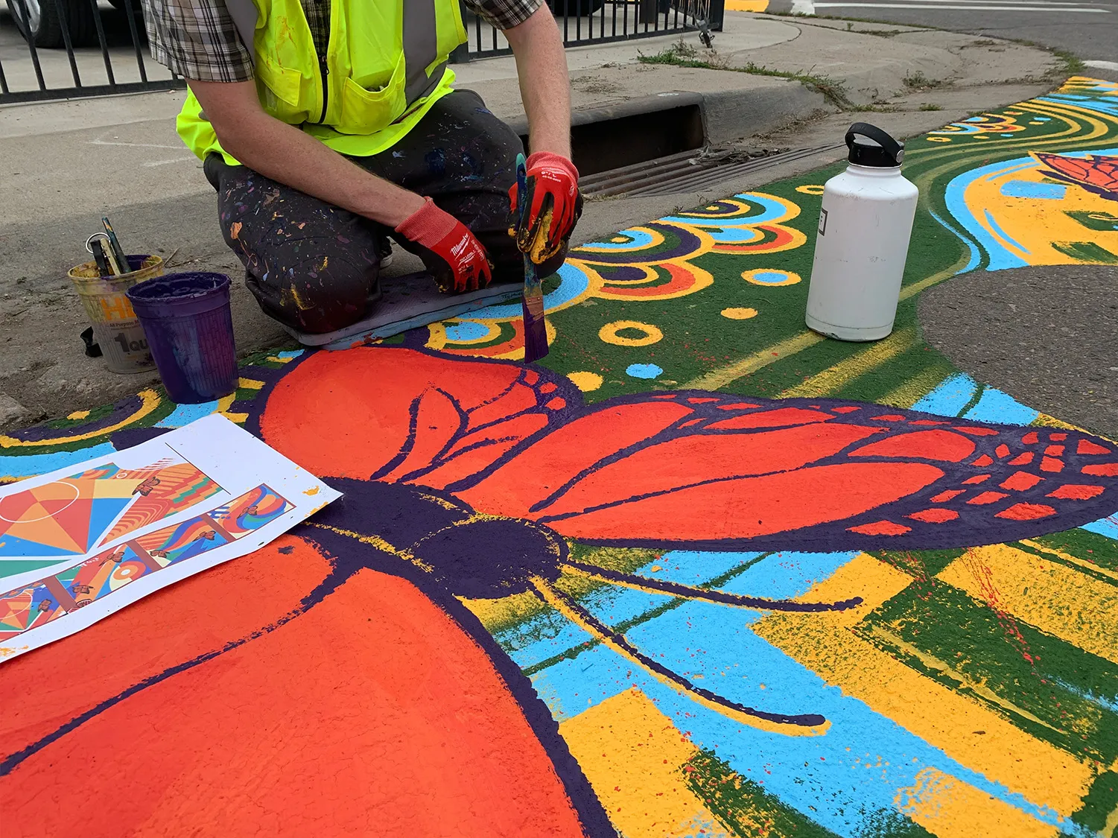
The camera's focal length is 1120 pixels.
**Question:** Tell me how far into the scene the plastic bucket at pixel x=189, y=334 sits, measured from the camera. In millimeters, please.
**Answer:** About 1234 millimeters from the camera.

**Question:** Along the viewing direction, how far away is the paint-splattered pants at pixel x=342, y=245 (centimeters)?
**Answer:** Around 137.1 centimeters.

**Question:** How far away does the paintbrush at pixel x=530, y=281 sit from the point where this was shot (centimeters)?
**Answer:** 130.6 centimeters, roughly.

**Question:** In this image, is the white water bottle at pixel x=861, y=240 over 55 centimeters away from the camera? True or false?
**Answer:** True.

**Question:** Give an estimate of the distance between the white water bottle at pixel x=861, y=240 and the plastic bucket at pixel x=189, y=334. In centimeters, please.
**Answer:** 76.9 centimeters or so.

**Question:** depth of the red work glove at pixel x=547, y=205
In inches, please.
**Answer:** It's about 51.9 inches away.

